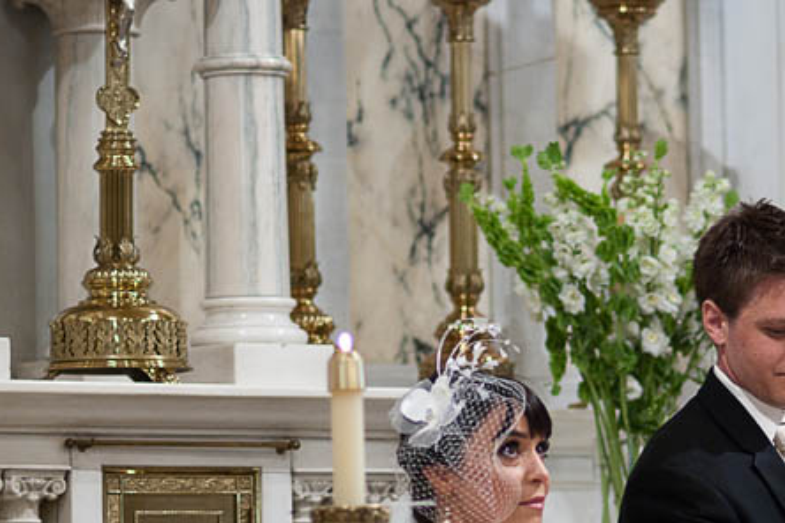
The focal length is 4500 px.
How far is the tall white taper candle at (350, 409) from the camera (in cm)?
500.0
